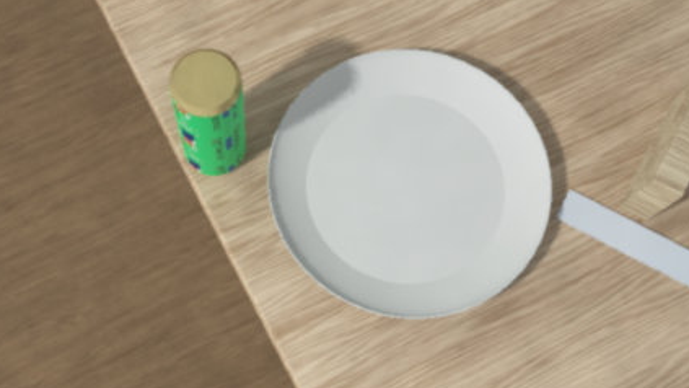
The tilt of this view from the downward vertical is 19 deg.
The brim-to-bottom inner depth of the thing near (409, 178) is 0.8 inches.
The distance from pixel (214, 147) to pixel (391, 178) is 6.4 inches.
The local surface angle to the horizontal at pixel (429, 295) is 26 deg.
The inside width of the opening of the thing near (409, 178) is 9.2 inches.
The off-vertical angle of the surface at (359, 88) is 65 deg.
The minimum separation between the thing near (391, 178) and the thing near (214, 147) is 0.9 inches.
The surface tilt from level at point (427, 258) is 0 deg.
